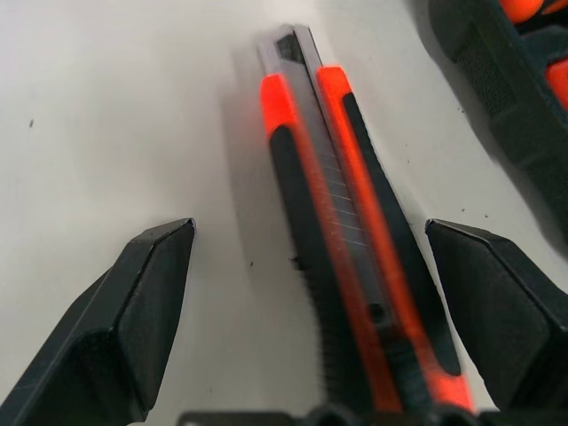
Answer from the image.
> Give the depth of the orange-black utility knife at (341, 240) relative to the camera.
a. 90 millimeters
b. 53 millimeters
a
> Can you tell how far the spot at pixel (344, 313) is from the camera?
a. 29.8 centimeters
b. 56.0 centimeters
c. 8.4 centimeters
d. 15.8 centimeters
c
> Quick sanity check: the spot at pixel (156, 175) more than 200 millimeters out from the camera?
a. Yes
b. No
b
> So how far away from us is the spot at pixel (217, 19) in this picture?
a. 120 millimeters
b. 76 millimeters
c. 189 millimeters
a
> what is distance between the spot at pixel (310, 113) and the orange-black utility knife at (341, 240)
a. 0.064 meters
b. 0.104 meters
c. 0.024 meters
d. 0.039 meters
d
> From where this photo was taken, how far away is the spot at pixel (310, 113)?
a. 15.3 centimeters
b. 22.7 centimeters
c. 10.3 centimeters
c
